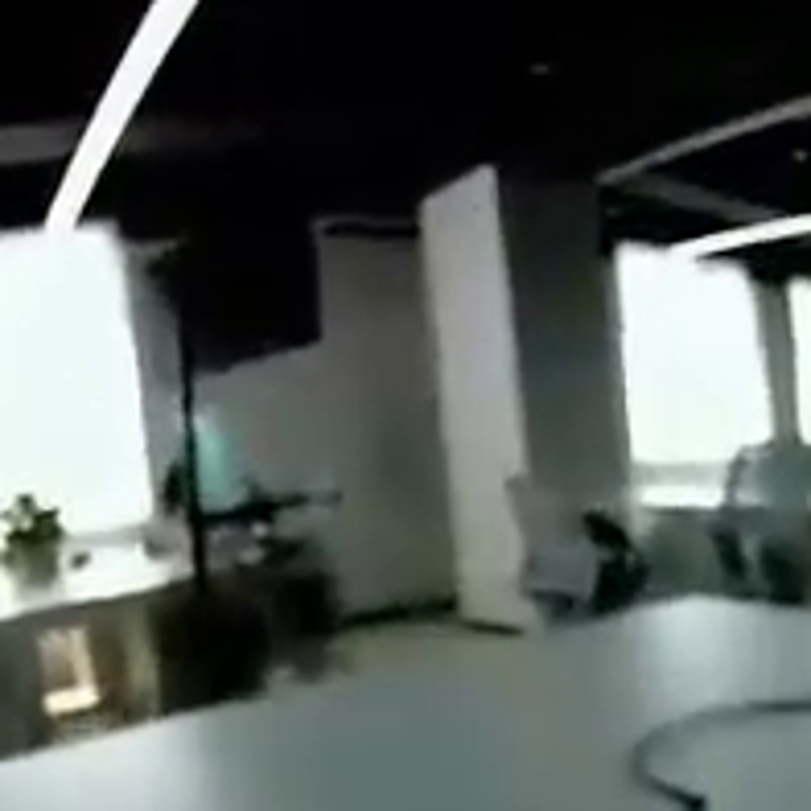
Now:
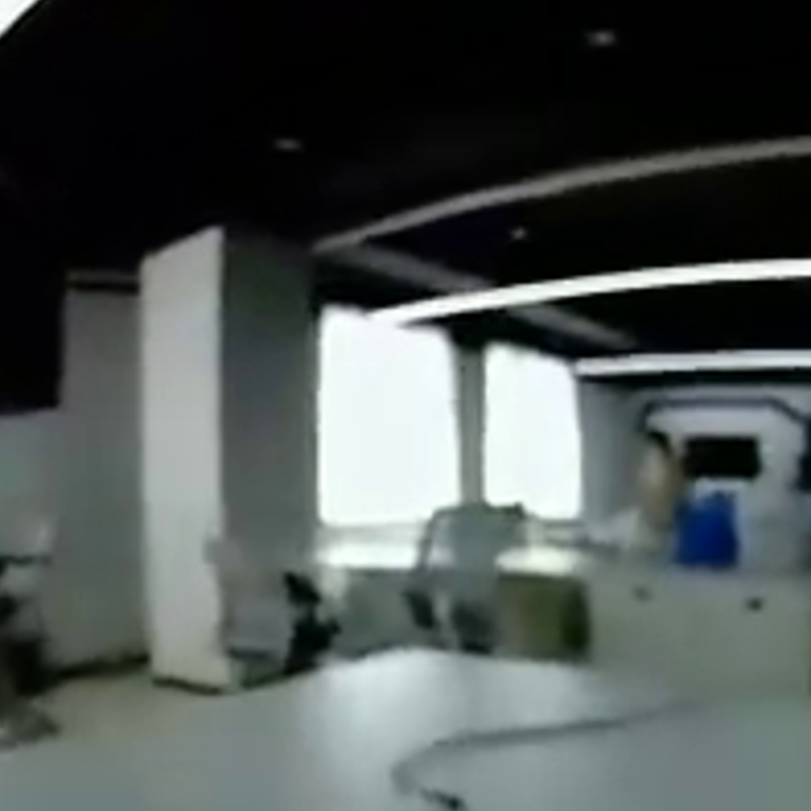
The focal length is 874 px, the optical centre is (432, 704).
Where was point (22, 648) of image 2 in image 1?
[303, 591]
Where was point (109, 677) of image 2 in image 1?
[411, 619]
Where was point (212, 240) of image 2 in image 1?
[485, 179]
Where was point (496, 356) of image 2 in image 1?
[799, 289]
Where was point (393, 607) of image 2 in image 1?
[700, 549]
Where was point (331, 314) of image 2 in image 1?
[625, 250]
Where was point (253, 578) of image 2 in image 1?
[555, 520]
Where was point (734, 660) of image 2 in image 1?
out of view
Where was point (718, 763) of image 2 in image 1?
out of view
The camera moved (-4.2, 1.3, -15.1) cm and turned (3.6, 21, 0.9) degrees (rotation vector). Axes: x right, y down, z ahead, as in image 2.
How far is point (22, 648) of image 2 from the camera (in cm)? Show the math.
In image 1: (303, 591)
Lens distortion: too large to triangulate
Depth by eye: about 226.5 cm
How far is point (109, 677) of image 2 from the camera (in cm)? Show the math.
In image 1: (411, 619)
Lens distortion: too large to triangulate
Depth by eye: about 418.0 cm
